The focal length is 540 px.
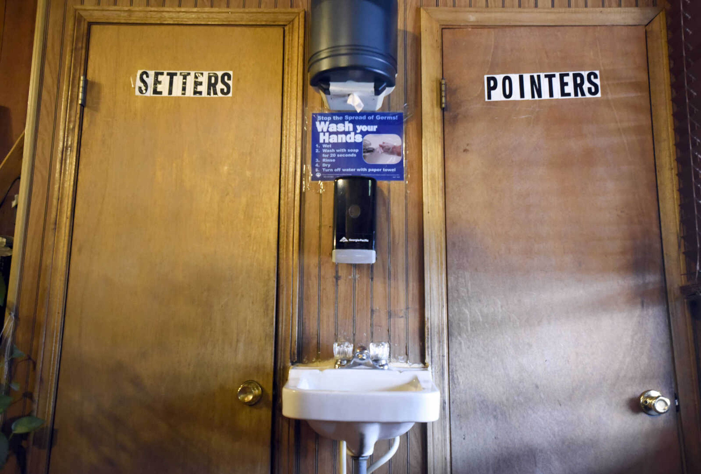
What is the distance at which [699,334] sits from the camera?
189 centimetres

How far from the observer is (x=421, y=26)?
209 centimetres

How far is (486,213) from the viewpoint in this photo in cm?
199

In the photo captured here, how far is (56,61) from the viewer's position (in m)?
2.09

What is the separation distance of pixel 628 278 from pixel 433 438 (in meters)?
0.90

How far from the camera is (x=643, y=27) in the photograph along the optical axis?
209 centimetres

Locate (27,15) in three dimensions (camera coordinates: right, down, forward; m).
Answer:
(-1.50, -1.03, 2.53)

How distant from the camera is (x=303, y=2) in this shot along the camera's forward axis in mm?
2123

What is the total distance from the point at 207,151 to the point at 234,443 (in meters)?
1.05

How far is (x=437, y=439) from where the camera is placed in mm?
1858

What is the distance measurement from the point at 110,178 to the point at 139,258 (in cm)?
33

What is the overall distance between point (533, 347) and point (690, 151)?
90 centimetres

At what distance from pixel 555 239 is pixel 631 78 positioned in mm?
693

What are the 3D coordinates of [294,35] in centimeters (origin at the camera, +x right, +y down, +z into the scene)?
(-21, -77, 208)

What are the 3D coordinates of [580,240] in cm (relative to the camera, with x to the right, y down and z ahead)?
(84, 1, 198)

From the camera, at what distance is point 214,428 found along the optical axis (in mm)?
1878

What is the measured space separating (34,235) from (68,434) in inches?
28.3

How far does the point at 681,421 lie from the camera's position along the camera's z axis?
6.09ft
